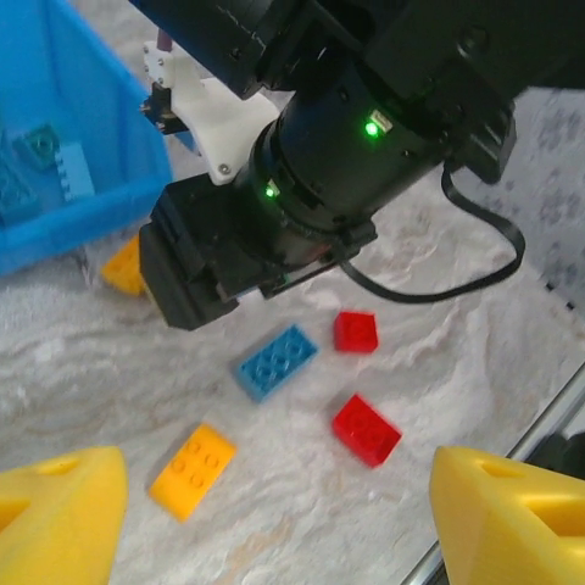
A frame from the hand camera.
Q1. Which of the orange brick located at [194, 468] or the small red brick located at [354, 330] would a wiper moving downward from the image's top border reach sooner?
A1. the small red brick

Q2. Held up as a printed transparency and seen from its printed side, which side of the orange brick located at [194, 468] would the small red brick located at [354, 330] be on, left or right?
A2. right

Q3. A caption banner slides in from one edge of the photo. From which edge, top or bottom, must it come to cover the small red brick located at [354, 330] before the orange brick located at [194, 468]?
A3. top

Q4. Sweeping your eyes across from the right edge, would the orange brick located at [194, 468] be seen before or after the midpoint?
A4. after

